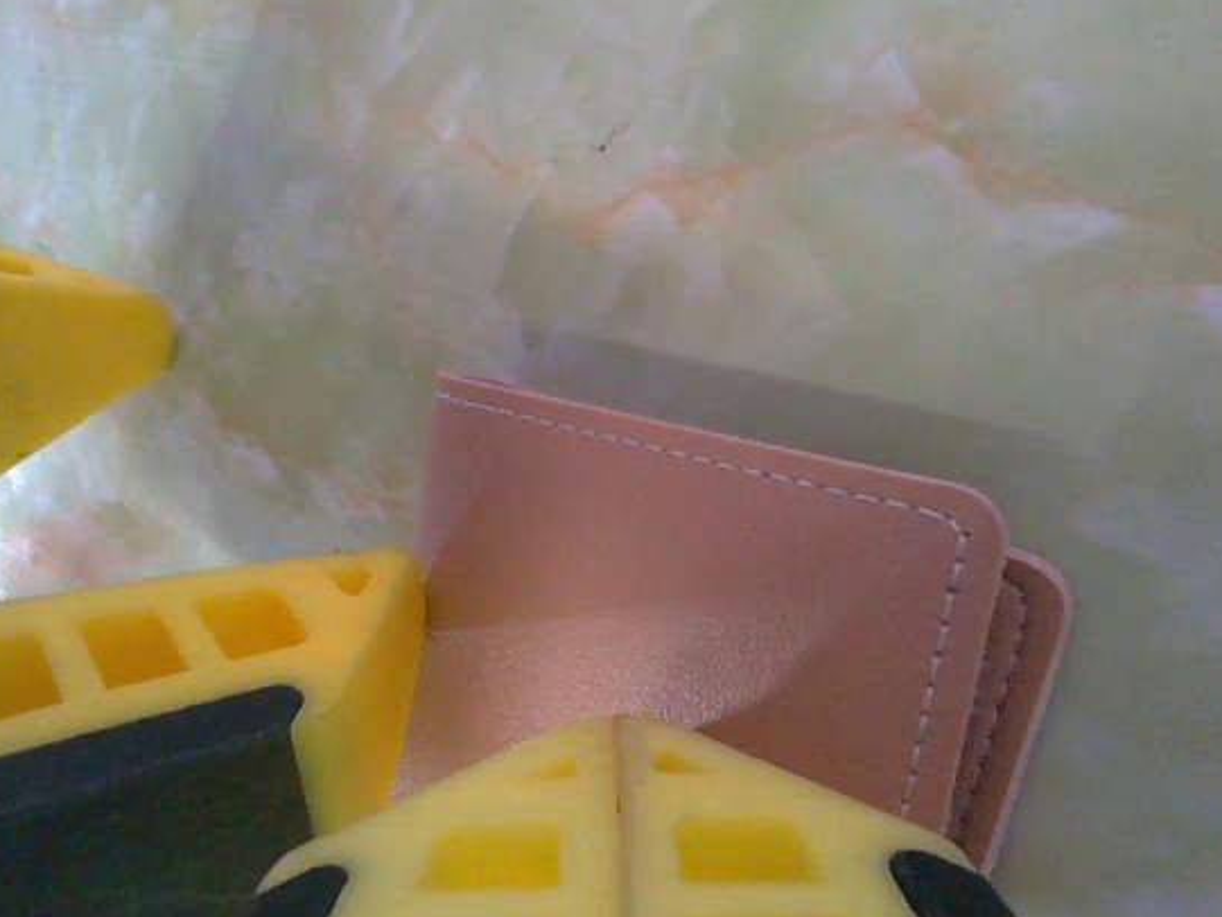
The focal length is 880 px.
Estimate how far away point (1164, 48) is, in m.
0.08
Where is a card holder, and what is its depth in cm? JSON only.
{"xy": [836, 617], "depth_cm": 8.9}
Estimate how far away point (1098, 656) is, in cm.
8.3
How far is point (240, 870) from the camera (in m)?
0.08
